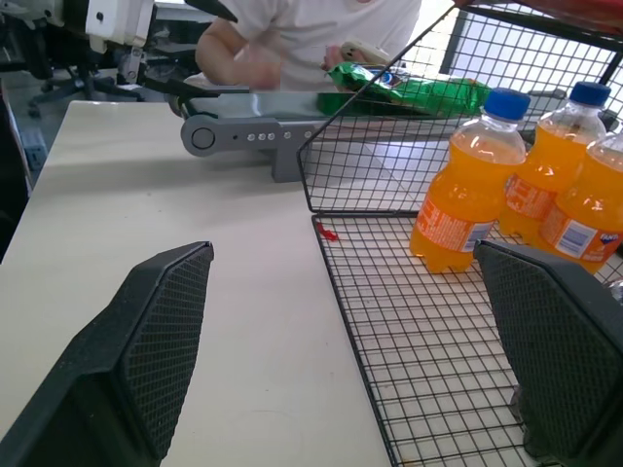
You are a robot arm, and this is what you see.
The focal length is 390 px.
Depth of pixel (209, 134) from the viewer? A rough figure will do.
38 cm.

Identify whichever of pixel (168, 261) and pixel (266, 170) lies farther from the camera.
Pixel (266, 170).

In this picture, how far from the camera is pixel (169, 218)? A rough figure will do.
36 cm.

camera to pixel (375, 225) distance pls
A rough figure will do.
40 cm.

what is distance of pixel (181, 320) to the camera
A rough figure will do.
8 cm.

Please tell me the depth of pixel (425, 348) as seen from the camera. A rough figure will do.
28 cm.

